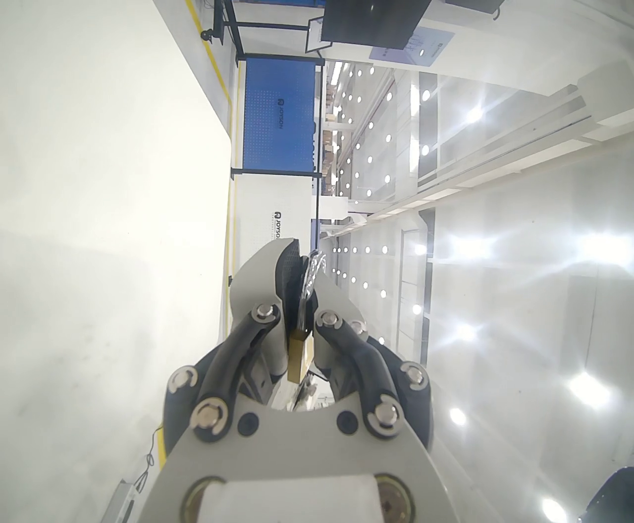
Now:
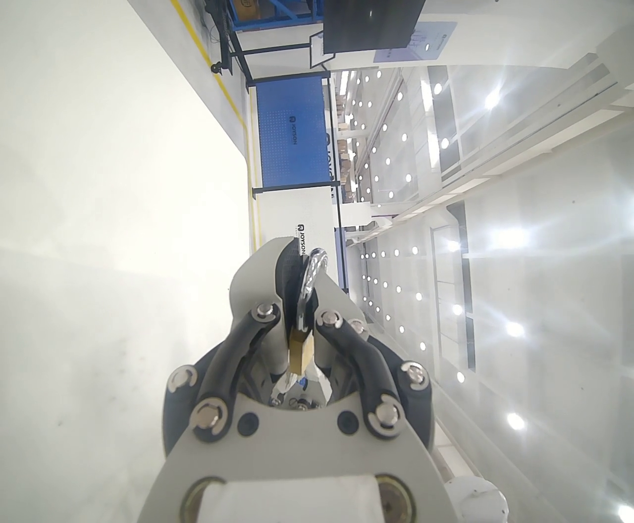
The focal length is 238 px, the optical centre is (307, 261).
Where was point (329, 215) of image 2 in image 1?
[307, 205]
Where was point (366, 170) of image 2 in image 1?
[348, 165]
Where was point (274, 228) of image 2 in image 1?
[250, 211]
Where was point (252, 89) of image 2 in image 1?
[242, 63]
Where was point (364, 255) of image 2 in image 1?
[337, 249]
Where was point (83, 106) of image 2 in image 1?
[67, 64]
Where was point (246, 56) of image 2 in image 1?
[240, 28]
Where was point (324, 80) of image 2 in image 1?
[317, 67]
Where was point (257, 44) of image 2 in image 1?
[253, 17]
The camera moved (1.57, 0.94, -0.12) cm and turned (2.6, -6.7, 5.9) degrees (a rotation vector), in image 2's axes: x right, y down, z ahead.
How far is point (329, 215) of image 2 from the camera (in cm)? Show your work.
Same point in image 1: (307, 205)
Lens distortion: small
Corrected for the turn = (307, 205) rotated by (-2.6, 6.7, -5.9) degrees = (330, 215)
Parallax in x = 330 - 329 = 1 px, too small to triangulate
Depth: about 311.4 cm
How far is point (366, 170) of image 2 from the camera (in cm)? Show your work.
Same point in image 1: (348, 165)
Lens distortion: small
Corrected for the turn = (348, 165) rotated by (-2.6, 6.7, -5.9) degrees = (367, 170)
Parallax in x = 367 - 366 = 1 px, too small to triangulate
Depth: about 809.3 cm
